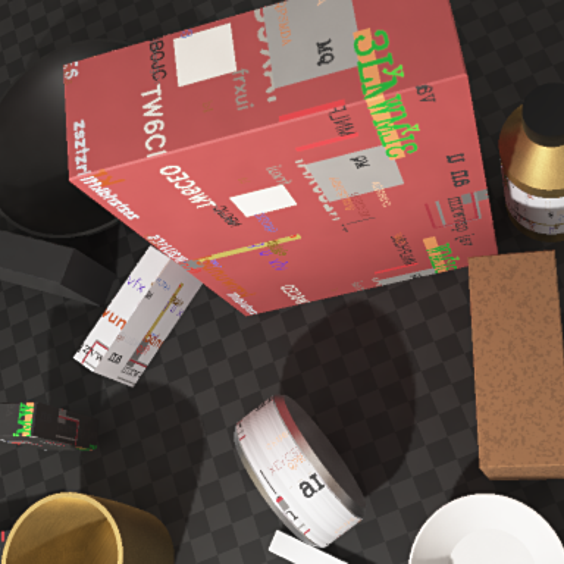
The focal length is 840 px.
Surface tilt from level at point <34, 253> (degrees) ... 0
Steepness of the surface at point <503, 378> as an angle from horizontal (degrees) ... 0
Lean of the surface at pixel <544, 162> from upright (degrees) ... 33
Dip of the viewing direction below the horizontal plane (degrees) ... 65
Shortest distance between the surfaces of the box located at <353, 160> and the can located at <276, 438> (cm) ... 6.7
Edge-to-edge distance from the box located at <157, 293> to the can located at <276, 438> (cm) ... 9.6
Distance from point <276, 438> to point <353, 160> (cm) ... 15.7
